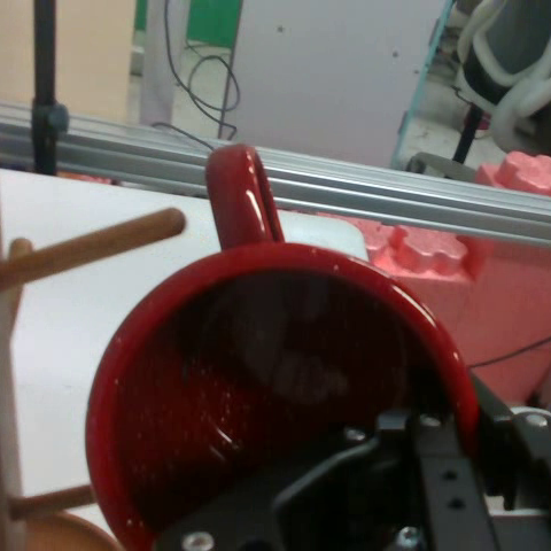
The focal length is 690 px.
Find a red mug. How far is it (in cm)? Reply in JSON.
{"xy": [273, 343], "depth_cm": 19.9}
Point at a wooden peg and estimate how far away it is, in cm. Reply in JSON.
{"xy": [115, 240], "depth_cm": 20.3}
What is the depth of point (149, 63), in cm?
107.9
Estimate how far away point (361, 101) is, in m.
1.17
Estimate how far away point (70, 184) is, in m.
0.74
